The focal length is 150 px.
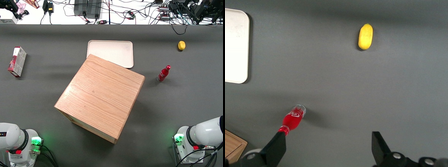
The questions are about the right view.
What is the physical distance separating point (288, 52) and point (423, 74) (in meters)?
0.533

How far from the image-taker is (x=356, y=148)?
62.8 centimetres

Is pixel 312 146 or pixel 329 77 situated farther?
pixel 312 146

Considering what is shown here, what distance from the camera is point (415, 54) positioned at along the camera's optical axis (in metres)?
0.563

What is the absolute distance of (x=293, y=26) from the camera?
0.540m

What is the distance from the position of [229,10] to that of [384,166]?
0.683 metres

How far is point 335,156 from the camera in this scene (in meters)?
0.632

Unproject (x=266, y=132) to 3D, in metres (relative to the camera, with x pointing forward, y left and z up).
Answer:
(0.611, 0.297, -0.205)

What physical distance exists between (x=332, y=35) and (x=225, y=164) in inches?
20.25

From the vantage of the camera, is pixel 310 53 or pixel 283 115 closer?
pixel 310 53

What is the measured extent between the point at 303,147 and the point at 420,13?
2.303ft

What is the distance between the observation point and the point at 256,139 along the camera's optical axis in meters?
0.617

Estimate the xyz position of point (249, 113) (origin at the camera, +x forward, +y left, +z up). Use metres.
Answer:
(0.596, 0.355, -0.124)

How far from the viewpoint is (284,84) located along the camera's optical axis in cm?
57.8

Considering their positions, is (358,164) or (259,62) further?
(358,164)

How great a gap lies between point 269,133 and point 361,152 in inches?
15.65

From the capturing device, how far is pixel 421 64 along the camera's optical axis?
1.870ft

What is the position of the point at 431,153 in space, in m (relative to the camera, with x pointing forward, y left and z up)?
(0.637, -0.417, -0.308)

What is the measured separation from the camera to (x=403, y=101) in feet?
1.949

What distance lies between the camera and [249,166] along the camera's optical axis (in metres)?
0.088

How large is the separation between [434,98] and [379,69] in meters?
0.262
